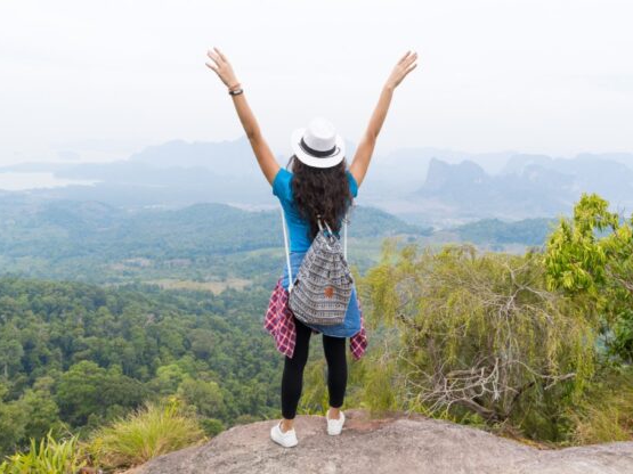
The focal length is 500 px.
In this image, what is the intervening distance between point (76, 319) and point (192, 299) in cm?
2704

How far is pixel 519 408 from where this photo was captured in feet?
14.6

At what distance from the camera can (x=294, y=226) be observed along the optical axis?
2211 mm

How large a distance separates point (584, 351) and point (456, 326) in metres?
0.97

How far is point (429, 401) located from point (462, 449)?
1630 millimetres

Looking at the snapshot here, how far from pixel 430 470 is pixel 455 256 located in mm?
2985

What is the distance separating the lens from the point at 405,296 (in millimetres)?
4667

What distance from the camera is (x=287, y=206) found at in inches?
85.2

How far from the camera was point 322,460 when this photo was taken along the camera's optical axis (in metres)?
2.30

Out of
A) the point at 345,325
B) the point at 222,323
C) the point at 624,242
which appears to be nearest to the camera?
the point at 345,325

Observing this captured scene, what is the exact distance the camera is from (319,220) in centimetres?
212

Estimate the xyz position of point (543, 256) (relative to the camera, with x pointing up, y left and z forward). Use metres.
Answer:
(-0.16, -1.87, 4.14)

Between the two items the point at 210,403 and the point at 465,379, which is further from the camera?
the point at 210,403

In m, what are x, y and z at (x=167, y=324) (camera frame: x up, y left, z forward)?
(-8.03, 13.75, 46.05)

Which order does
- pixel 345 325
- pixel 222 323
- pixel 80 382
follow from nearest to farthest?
pixel 345 325 < pixel 80 382 < pixel 222 323

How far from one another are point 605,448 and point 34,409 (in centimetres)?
2468

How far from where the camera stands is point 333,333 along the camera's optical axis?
2.22 meters

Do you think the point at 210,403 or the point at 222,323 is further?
the point at 222,323

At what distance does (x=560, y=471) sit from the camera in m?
2.15

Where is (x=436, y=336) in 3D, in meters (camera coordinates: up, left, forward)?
(-0.90, -1.08, 4.54)

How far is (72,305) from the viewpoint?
150 ft

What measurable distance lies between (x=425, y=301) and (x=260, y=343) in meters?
41.2

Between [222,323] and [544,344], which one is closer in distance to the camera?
[544,344]
